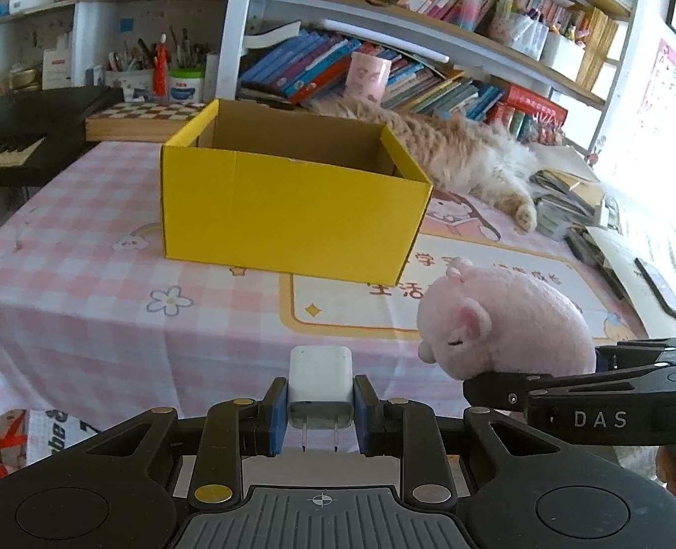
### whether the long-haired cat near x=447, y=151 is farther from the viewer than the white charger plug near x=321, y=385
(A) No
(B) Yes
(B) Yes

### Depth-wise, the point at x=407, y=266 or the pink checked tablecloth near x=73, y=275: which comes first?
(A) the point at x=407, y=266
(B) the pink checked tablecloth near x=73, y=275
(B) the pink checked tablecloth near x=73, y=275

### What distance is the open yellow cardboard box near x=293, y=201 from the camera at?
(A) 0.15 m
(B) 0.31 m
(B) 0.31 m

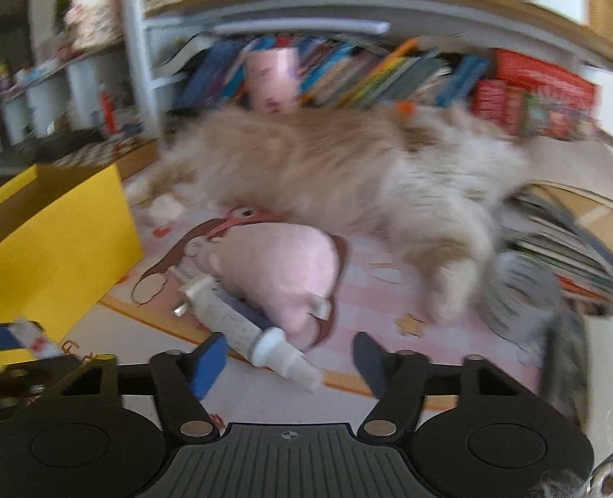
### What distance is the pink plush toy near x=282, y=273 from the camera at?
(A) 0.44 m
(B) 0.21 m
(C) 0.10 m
(B) 0.21 m

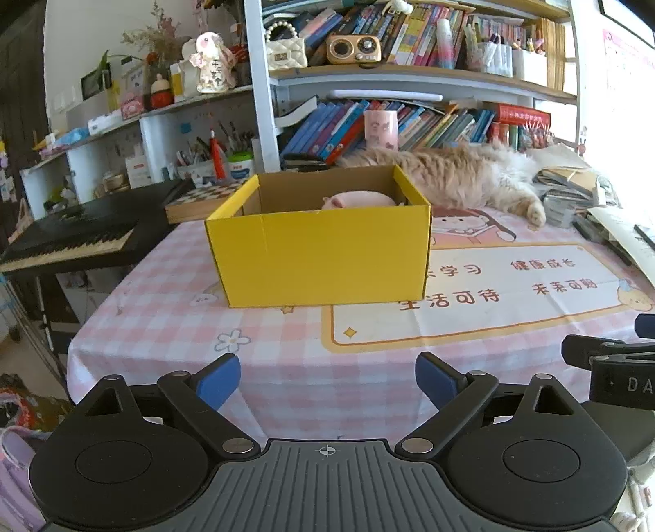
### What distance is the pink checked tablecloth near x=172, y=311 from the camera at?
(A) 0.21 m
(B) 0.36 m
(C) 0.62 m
(B) 0.36 m

